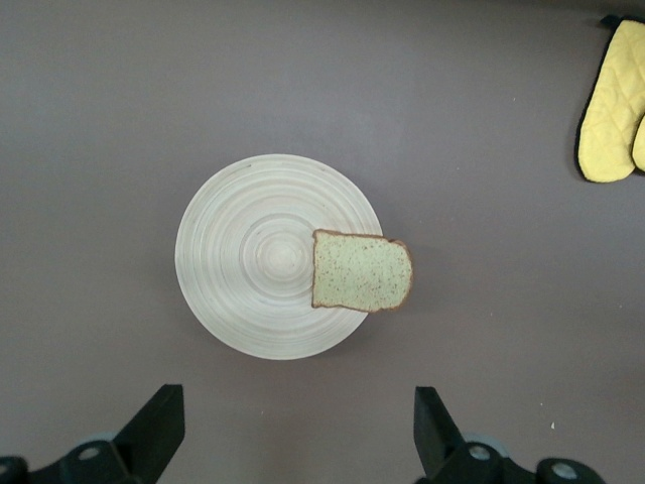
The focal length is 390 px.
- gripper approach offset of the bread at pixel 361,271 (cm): 38.3
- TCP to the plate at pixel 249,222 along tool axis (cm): 41.1
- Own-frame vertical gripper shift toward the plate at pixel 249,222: up
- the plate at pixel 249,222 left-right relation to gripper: left
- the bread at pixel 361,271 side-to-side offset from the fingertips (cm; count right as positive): 5.9
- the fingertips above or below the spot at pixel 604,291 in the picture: below
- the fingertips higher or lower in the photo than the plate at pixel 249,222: lower
